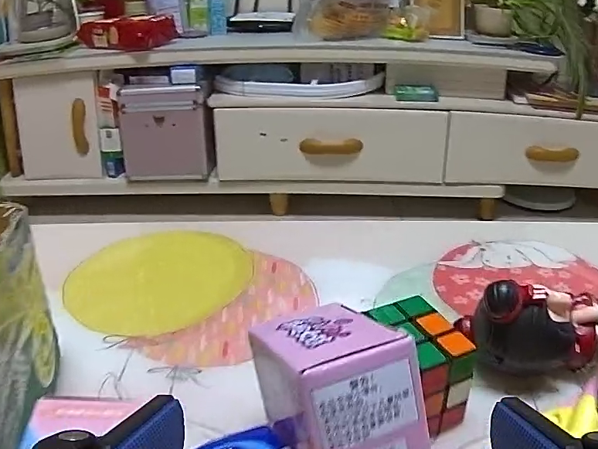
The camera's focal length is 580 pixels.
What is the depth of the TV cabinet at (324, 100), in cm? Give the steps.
Physical span ~ 34.3 cm
Opposite edges: (323, 192), (325, 42)
Apparent span = sqrt((325 - 323)**2 + (192 - 42)**2) = 150 px
Depth = focal length * physical span / apparent span = 580 * 34.3 / 150 = 132.6 cm
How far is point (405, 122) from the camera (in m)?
1.261
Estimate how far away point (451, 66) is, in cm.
124.9
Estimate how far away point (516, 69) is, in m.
1.220
